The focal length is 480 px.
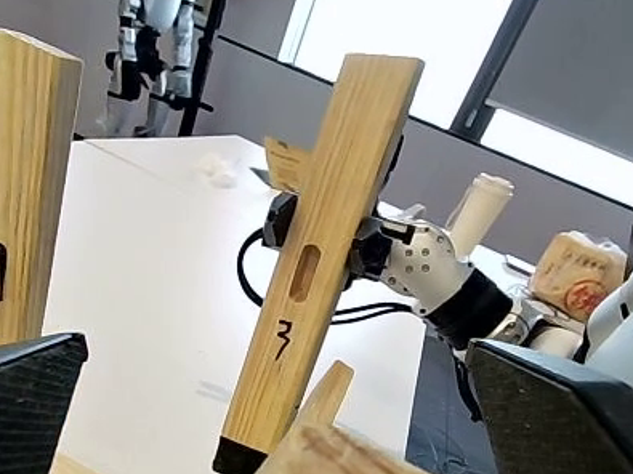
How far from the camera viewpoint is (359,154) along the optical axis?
241 millimetres

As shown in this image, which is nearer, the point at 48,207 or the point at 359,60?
the point at 48,207

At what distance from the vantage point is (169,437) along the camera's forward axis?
34.1 centimetres

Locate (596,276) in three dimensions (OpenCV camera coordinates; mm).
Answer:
(553, 82, 997)

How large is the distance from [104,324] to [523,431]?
0.429 metres

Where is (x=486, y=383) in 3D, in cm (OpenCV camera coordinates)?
(3.2, 2.8, 9.0)

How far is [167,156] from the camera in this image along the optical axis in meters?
1.014

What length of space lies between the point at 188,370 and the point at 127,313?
0.311 ft

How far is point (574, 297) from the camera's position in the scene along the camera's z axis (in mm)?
1009

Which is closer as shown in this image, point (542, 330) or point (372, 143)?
point (372, 143)

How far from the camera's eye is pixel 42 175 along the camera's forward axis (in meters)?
0.183

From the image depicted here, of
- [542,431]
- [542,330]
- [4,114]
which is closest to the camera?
[542,431]

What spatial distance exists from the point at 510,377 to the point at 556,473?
1.8cm

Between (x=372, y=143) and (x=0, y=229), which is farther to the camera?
(x=372, y=143)

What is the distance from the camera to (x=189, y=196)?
0.847 metres

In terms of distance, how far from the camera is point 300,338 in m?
0.237

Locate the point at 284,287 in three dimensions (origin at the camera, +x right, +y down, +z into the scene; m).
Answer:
(-0.016, 0.026, 0.243)

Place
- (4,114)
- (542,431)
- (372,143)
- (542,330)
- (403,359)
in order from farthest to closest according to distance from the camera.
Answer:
(403,359), (542,330), (372,143), (4,114), (542,431)

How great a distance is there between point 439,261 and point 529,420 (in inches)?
11.80

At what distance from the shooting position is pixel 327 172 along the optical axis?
0.243 meters

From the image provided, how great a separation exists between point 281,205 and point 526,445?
183mm

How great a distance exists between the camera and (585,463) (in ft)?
0.202

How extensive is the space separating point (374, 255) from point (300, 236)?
0.043 m
